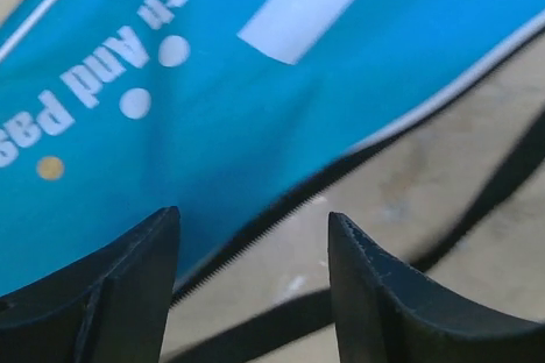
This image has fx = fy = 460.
side-to-side offset of the black strap located at (302, 315) from fingertips
Tell me briefly.
Best guess: 21 mm to the right.
How much does the wrist need to advance for the fingertips to be even with the black strap located at (302, 315)? Tell me briefly.
I'd say 8 mm.
Would the hand remain short of the blue fabric located at (331, 1) following a 200 mm forward move along its axis?
No
Should you shift left or right to be lined up with the blue fabric located at (331, 1)? Tell me briefly.
My answer: right.
